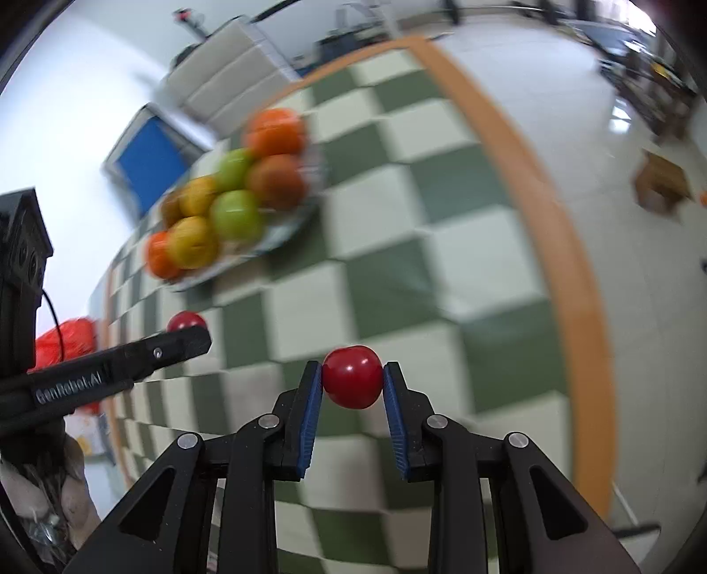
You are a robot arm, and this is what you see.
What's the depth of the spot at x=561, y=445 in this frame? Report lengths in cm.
14.0 cm

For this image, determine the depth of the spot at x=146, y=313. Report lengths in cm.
38.9 cm

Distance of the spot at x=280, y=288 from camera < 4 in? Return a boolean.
false

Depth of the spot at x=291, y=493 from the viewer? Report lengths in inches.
8.7 in

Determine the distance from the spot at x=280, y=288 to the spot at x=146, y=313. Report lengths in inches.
12.8 in

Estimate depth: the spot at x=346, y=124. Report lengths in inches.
10.7 in

